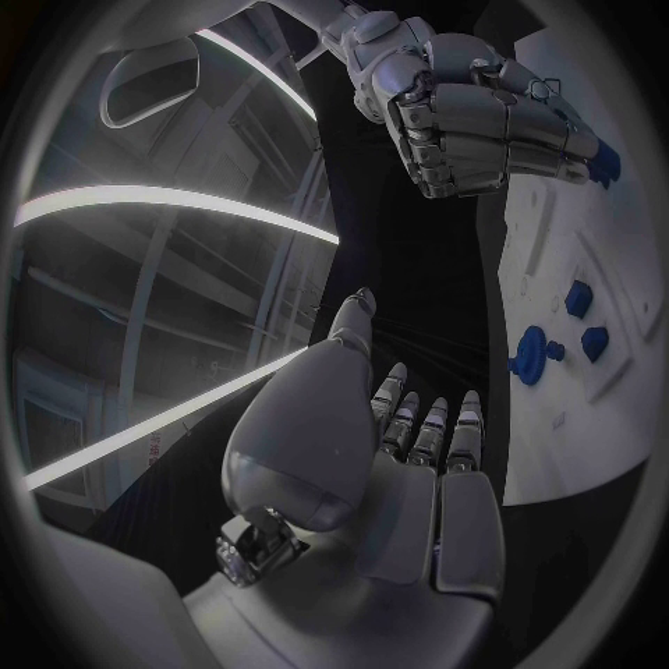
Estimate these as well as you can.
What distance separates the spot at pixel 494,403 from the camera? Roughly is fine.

That's 10 inches.

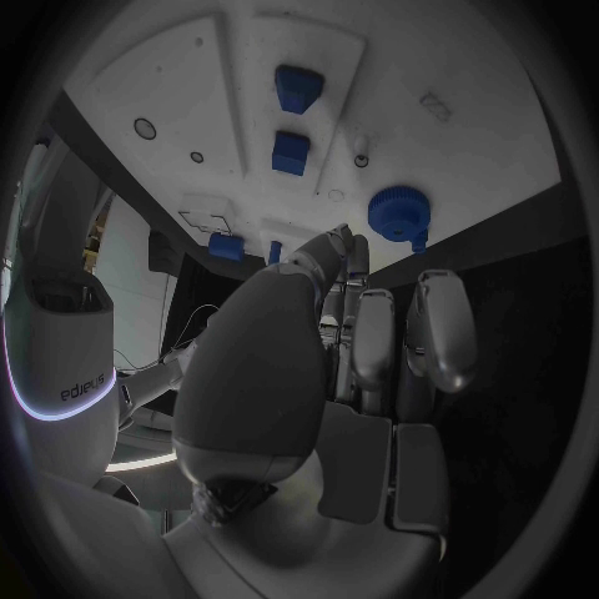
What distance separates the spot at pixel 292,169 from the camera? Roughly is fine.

That's 4 inches.

